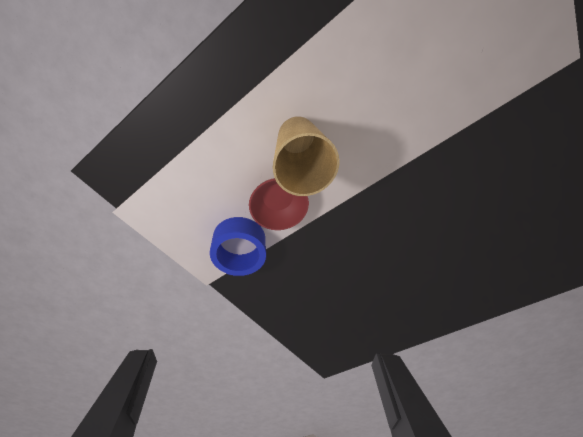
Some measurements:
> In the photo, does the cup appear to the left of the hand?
No.
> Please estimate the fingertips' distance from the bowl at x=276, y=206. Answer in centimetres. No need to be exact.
Around 42 cm.
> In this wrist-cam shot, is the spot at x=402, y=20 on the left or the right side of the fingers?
Right.
